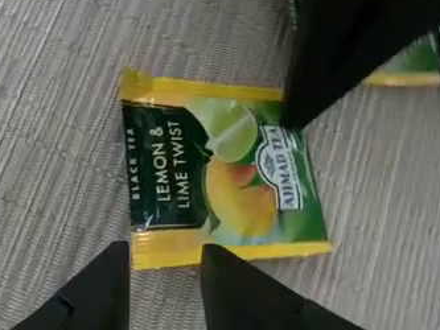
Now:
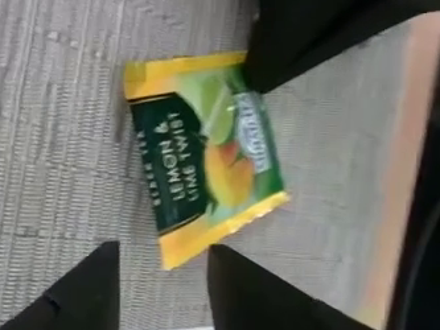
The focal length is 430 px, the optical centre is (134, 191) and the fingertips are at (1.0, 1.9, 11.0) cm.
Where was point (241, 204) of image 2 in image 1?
[256, 234]
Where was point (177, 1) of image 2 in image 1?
[202, 36]
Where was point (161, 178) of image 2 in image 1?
[148, 176]
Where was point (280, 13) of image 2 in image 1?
[309, 39]
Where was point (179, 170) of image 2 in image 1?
[168, 173]
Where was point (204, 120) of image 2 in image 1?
[211, 136]
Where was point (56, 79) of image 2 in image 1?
[59, 77]
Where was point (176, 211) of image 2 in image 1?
[159, 212]
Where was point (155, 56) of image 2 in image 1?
[170, 75]
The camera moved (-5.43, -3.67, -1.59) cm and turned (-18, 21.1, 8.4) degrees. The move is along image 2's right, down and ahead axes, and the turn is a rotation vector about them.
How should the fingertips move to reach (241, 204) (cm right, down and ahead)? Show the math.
Same point in image 1: (256, 234)
Lens distortion: small
With the camera's turn undone = (256, 234) rotated by (18, -21.1, -8.4) degrees = (89, 91)
Shift in x = 89 - 241 = -152 px
Pixels from centre = 89 - 134 = -45 px
Depth = (focal length * move right - pixels from centre * move ahead) / shift = (430 * (-5.43) - (-45) * (-1.59)) / (-152) = (-2334.9 - 71.55) / (-152) = -2406.45 / (-152) = 15.8 cm
Right of the camera = (x - centre x) * depth / focal length = (241 - 134) * 15.8 / 430 = 3.9 cm
Down from the camera = (y - centre y) * depth / focal length = (204 - 191) * 15.8 / 430 = 0.5 cm
From the fingertips = (right, down, depth) - fingertips = (3.9, 0.5, 15.8) - (1.0, 1.9, 11.0) = (2.9, -1.4, 4.8) cm
Is that point where the fingertips would close? no
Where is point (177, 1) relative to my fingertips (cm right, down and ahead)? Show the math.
Same point in image 1: (202, 36)
Lens distortion: small
With the camera's turn undone = (202, 36) rotated by (18, -21.1, -8.4) degrees = (-2, -147)
Shift in x = -2 - 177 = -179 px
Pixels from centre = -2 - 134 = -136 px
Depth = (focal length * move right - pixels from centre * move ahead) / shift = (430 * (-5.43) - (-136) * (-1.59)) / (-179) = (-2334.9 - 216.24) / (-179) = -2551.14 / (-179) = 14.3 cm
Right of the camera = (x - centre x) * depth / focal length = (177 - 134) * 14.3 / 430 = 1.4 cm
Down from the camera = (y - centre y) * depth / focal length = (1 - 191) * 14.3 / 430 = -6.3 cm
From the fingertips = (right, down, depth) - fingertips = (1.4, -6.3, 14.3) - (1.0, 1.9, 11.0) = (0.4, -8.2, 3.3) cm
Is that point where the fingertips would close? no
